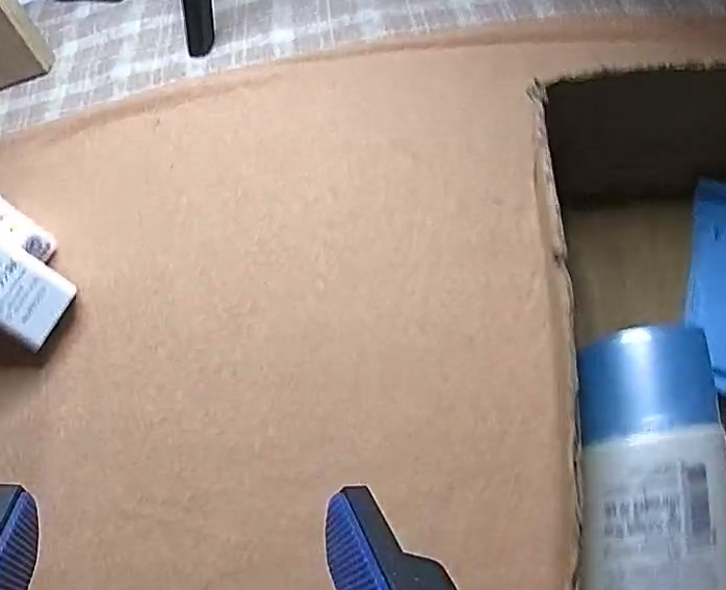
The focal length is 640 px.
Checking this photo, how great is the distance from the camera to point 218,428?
9.09 inches

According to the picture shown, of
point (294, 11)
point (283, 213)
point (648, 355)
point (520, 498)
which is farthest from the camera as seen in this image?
point (294, 11)

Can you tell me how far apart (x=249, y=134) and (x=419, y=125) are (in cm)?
7.9

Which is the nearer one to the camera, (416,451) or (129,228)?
(416,451)

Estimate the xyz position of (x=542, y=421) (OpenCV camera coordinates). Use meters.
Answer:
(0.062, 0.041, 0.210)

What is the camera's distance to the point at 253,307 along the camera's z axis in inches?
9.84

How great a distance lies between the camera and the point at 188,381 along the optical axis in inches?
9.53

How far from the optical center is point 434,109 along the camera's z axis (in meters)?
0.27

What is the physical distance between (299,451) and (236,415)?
2.9 cm

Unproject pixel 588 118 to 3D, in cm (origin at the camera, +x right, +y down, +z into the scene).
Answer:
(7.8, -5.8, 20.0)

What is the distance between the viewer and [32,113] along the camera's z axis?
0.34 meters

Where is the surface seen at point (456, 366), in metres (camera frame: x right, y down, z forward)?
(0.033, 0.024, 0.224)

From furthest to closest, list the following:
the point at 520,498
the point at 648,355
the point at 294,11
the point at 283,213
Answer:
1. the point at 294,11
2. the point at 283,213
3. the point at 520,498
4. the point at 648,355

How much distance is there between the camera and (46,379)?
255 mm

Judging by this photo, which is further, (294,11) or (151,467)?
(294,11)

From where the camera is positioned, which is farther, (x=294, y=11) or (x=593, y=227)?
(x=294, y=11)

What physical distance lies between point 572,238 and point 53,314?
0.21 m

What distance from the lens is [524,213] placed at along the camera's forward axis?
0.798 ft

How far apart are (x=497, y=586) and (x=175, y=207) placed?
0.676ft

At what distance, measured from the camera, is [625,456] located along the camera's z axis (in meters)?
0.16

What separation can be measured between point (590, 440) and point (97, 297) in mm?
211

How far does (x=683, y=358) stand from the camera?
161mm

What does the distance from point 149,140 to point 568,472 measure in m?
0.24
